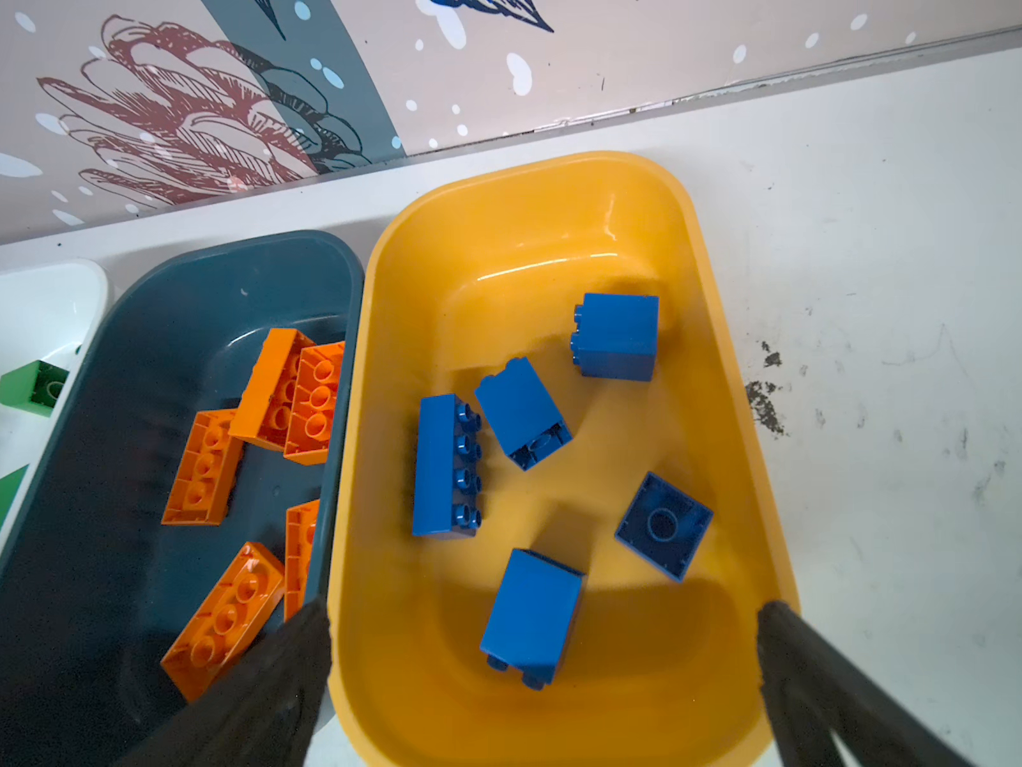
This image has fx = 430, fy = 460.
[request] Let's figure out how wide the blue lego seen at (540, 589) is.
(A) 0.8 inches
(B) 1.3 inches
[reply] B
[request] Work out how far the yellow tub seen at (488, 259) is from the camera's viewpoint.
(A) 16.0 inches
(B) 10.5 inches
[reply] B
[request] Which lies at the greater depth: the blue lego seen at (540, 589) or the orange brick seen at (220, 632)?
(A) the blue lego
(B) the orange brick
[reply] B
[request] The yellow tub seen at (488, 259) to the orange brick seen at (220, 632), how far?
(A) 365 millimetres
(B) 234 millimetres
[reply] B
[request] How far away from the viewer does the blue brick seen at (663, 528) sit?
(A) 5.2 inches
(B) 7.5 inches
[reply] B
